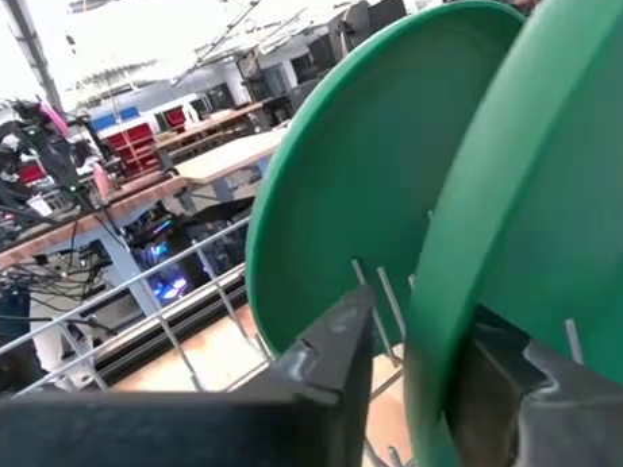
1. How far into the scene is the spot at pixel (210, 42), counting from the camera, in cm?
Its depth is about 486 centimetres.
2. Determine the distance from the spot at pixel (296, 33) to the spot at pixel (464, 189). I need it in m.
Close to 5.33 metres.
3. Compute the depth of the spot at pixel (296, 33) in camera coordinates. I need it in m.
Somewhere near 4.91 metres.
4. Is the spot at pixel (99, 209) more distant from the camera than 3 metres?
no
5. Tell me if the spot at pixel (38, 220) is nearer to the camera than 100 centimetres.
no
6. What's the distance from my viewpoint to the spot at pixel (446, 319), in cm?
Looks like 8 centimetres.
